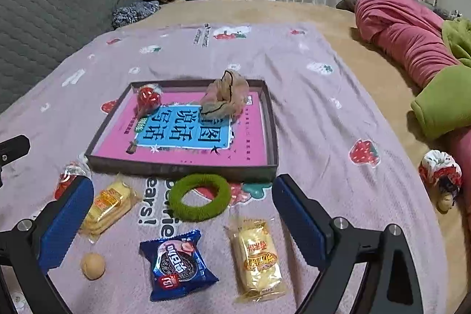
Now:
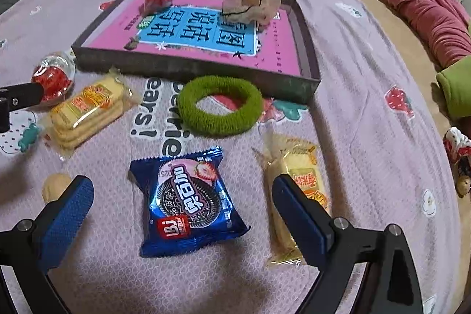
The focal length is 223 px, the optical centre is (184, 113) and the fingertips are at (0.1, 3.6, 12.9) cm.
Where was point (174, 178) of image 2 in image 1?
[167, 252]
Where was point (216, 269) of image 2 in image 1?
[199, 306]
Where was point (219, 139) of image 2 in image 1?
[200, 222]
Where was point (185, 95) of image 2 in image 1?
[173, 193]
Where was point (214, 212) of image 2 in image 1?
[194, 271]
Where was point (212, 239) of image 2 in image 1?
[195, 288]
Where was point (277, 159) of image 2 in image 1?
[239, 233]
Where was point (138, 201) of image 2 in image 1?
[147, 267]
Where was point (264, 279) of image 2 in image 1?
[234, 311]
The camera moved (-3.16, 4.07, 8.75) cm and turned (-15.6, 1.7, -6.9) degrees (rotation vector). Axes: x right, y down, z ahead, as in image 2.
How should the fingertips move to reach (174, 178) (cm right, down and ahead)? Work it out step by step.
In image 1: (167, 252)
Lens distortion: too large to triangulate
Estimated depth: about 14.6 cm
Right of the camera: about -0.7 cm
Down from the camera: about 4.4 cm
From the fingertips = (right, down, depth) - fingertips = (-0.7, 4.4, 14.6) - (0.1, 3.6, 12.9) = (-0.8, 0.8, 1.7) cm
Would the fingertips close on that exact spot? maybe
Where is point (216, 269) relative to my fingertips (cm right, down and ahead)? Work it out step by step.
In image 1: (199, 306)
Lens distortion: too large to triangulate
Estimated depth: about 12.1 cm
Right of the camera: about 2.2 cm
Down from the camera: about 10.5 cm
From the fingertips = (right, down, depth) - fingertips = (2.2, 10.5, 12.1) - (0.1, 3.6, 12.9) = (2.1, 6.9, -0.8) cm
Would the fingertips close on that exact spot? no
